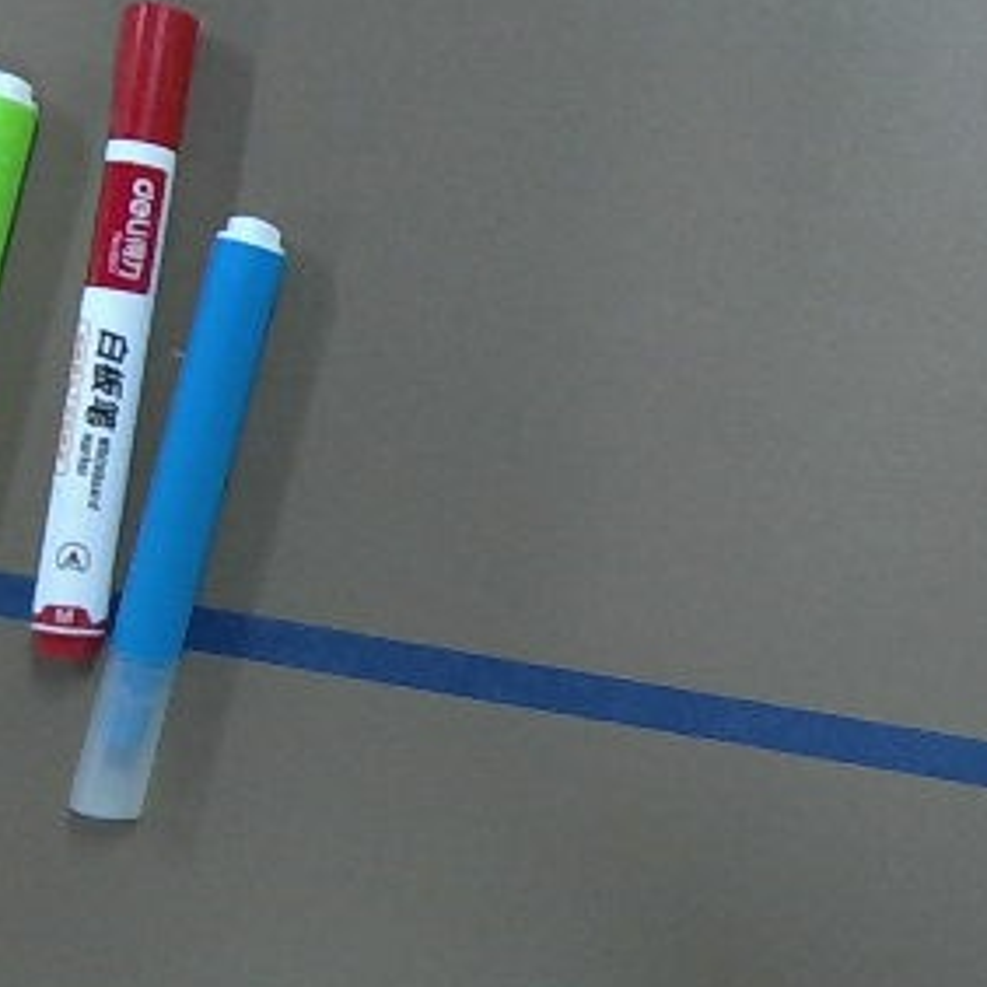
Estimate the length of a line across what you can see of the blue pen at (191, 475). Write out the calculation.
Physical size ~ 13.4 cm
Endpoints: (102, 818), (258, 218)
Apparent size = sqrt((258 - 102)**2 + (818 - 218)**2) = 620 px
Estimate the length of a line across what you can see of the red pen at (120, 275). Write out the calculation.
Physical size ~ 14.3 cm
Endpoints: (62, 654), (163, 4)
Apparent size = sqrt((163 - 62)**2 + (654 - 4)**2) = 658 px
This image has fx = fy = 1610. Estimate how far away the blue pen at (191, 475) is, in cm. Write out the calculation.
Depth = focal length * physical size / apparent size = 1610 * 13.4 / 620 = 34.8 cm
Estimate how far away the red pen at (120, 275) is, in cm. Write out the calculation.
Depth = focal length * physical size / apparent size = 1610 * 14.3 / 658 = 35.0 cm
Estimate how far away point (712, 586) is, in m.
0.359
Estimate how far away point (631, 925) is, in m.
0.356
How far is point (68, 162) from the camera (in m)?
0.365
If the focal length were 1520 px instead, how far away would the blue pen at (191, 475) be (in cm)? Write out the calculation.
Depth = focal length * physical size / apparent size = 1520 * 13.4 / 620 = 32.9 cm
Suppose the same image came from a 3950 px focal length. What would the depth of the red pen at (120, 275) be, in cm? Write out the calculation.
Depth = focal length * physical size / apparent size = 3950 * 14.3 / 658 = 85.8 cm
